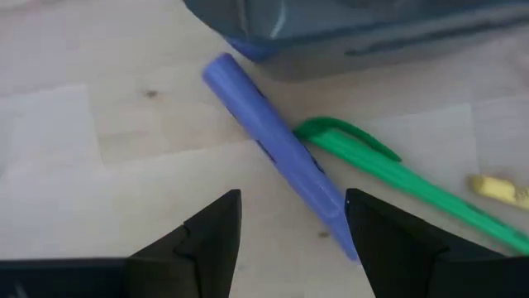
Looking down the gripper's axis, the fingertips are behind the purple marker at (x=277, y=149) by 29 mm.
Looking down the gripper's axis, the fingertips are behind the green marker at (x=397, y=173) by 30 mm.
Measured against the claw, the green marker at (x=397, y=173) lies right.
